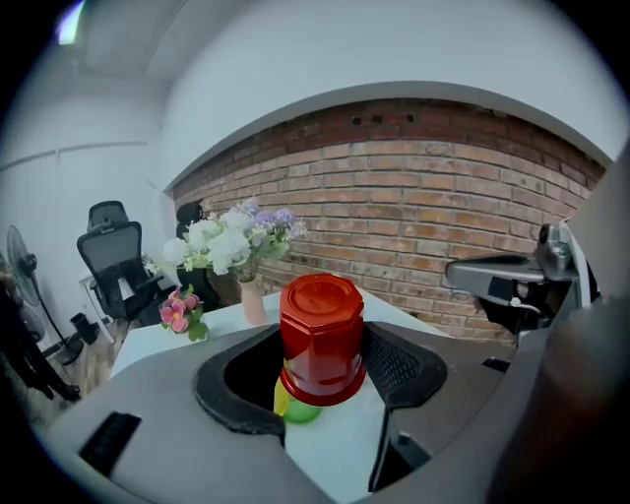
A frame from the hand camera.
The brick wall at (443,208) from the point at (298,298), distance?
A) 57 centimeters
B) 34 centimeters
A

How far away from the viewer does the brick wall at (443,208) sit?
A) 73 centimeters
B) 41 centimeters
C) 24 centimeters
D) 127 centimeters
B

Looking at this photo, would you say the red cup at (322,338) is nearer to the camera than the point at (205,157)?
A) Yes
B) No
A

